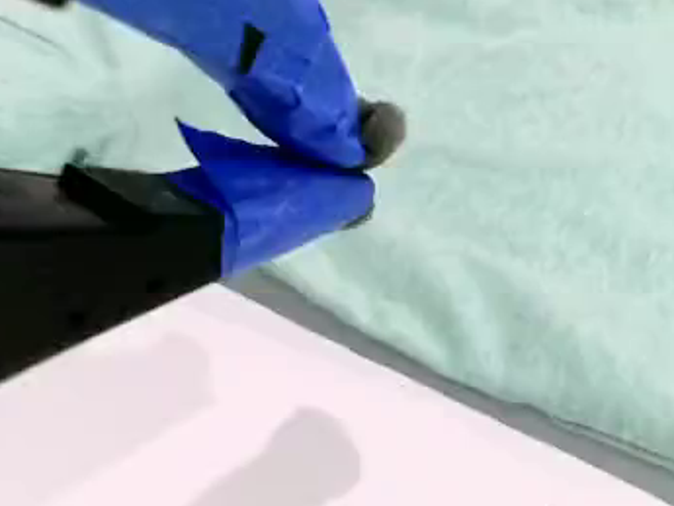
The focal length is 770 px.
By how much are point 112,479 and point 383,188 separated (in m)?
0.07

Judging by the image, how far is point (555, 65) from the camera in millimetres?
152

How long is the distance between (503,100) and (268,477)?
8.4 centimetres

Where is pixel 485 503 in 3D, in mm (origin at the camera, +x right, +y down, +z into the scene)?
(19, 32, 97)

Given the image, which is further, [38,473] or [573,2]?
[573,2]

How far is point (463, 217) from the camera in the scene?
0.13 metres

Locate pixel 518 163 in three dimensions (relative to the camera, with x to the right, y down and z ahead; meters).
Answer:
(0.033, -0.016, 0.136)

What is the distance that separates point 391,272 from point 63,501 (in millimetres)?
58

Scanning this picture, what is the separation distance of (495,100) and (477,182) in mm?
23

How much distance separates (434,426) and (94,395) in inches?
2.08

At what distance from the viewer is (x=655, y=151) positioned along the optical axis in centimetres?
13.2

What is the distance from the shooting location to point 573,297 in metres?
0.12

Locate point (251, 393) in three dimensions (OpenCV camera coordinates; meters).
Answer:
(-0.013, 0.021, 0.116)

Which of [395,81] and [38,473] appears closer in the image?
[38,473]

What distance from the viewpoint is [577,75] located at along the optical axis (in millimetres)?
149

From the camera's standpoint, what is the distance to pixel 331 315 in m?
0.12

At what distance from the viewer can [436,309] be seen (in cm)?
11.8

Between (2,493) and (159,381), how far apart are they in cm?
2.6

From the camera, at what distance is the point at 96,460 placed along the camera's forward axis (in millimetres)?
114

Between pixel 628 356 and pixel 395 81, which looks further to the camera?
pixel 395 81

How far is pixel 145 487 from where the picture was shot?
10.9 centimetres
